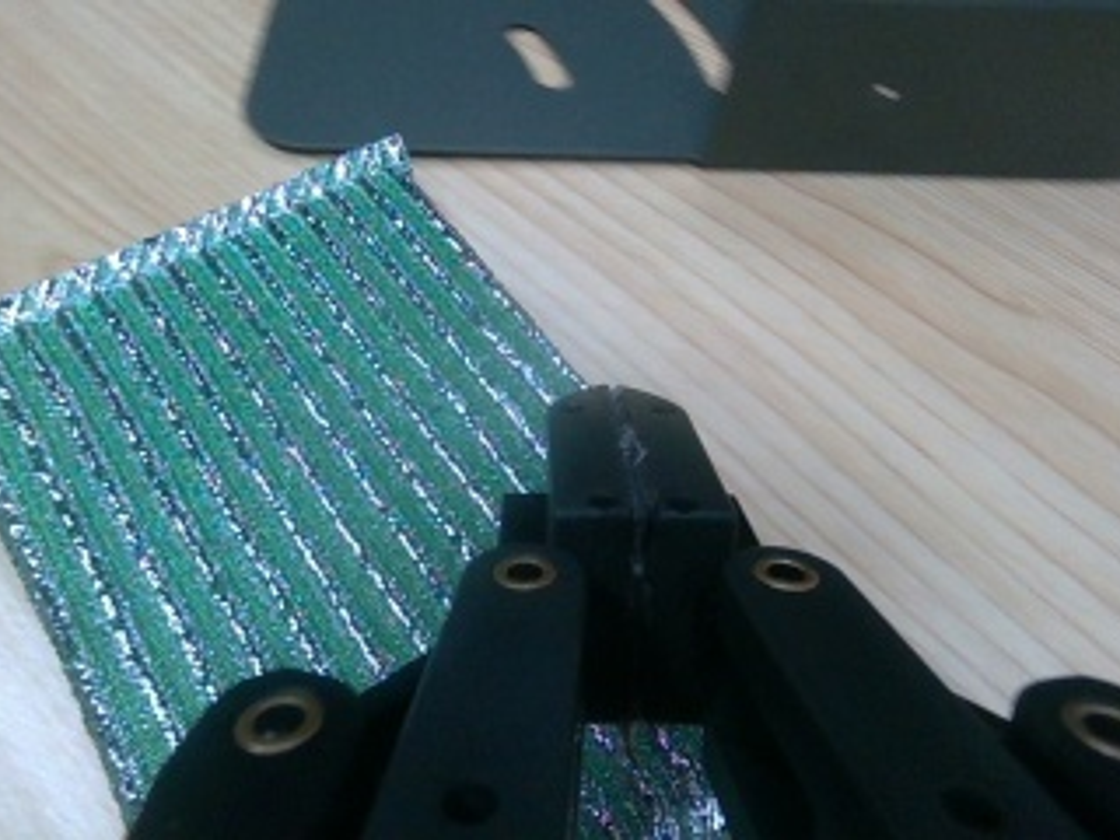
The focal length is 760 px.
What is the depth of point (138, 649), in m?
0.108
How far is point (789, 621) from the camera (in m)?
0.066
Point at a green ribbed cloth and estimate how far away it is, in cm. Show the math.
Pixel: (239, 411)
Endpoints: (23, 573), (518, 312)
Size in pixels = √((518 − 23)² + (573 − 312)²) = 560 px
Physical size ≈ 9.1 cm
Distance from the camera = focal length × physical size ÷ size in pixels = 760 × 9.1 ÷ 560 = 12.3 cm
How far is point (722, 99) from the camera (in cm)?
15.2
